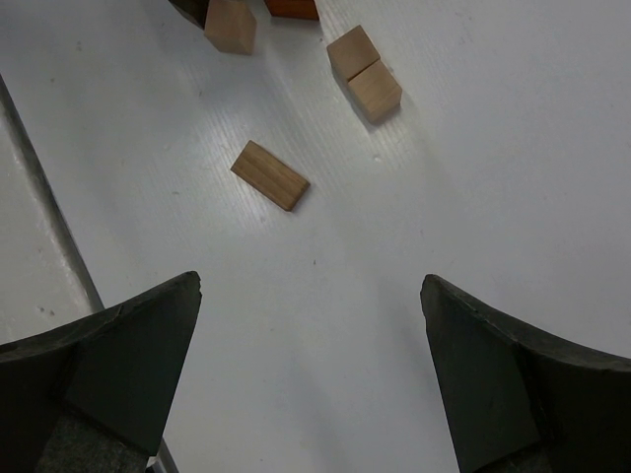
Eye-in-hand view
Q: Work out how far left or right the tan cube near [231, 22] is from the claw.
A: left 7 centimetres
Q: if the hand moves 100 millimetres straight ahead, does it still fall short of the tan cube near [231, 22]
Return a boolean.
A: true
